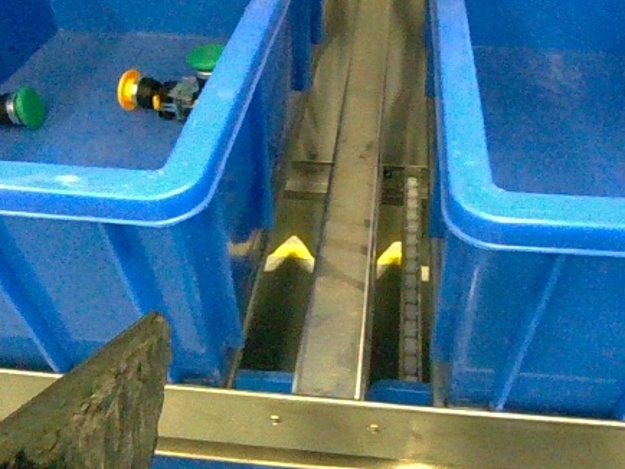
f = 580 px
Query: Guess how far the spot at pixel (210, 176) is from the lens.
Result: 23 centimeters
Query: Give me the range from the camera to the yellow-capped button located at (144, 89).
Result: 53 centimeters
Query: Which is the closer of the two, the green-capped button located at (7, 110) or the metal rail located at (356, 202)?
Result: The metal rail
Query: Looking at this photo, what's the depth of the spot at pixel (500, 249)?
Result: 21 centimeters
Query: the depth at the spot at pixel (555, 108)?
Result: 55 centimeters
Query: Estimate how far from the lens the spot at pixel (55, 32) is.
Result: 67 centimeters
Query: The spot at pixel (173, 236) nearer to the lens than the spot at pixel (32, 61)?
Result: Yes
